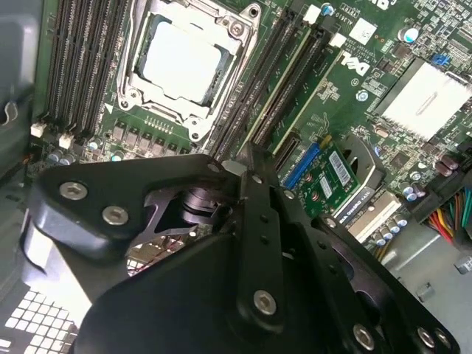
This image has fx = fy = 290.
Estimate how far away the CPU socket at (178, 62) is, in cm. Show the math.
Physical size ~ 7.7 cm
Endpoints: (124, 50), (239, 76)
Size in the image = sqrt((239 - 124)**2 + (76 - 50)**2) = 118 px
Distance from the camera = focal length * physical size / size in the image = 290 * 7.7 / 118 = 18.9 cm
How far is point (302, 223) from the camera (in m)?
0.113
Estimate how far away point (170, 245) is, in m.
0.274
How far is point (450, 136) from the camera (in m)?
0.219
